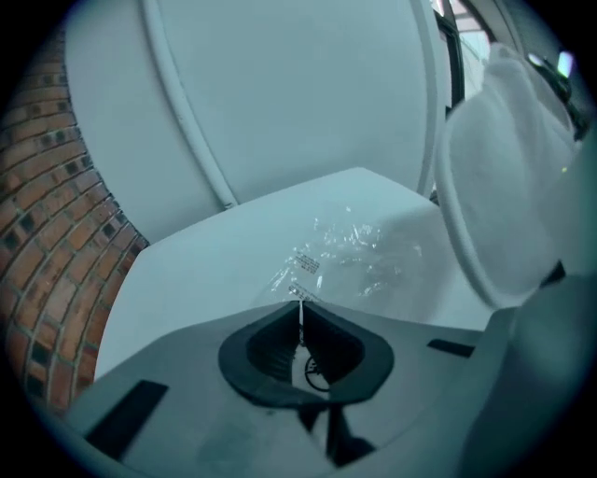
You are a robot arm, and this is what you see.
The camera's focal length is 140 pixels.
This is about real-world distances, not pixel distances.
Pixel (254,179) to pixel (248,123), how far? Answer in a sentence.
The distance of pixel (254,179) from pixel (248,123) is about 164 mm.

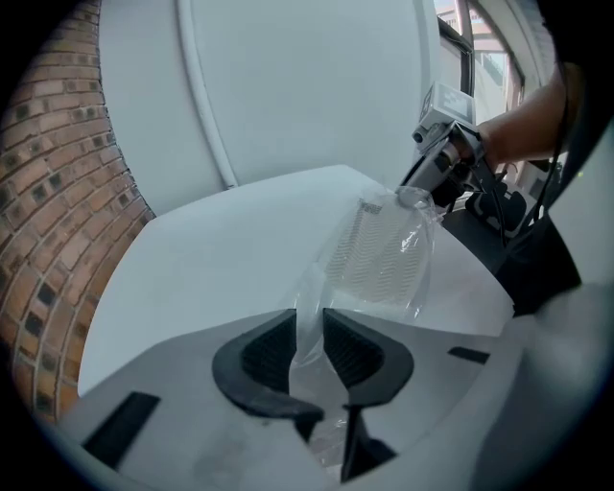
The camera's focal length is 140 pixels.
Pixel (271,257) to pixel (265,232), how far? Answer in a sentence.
The distance of pixel (271,257) from pixel (265,232) is about 65 mm.

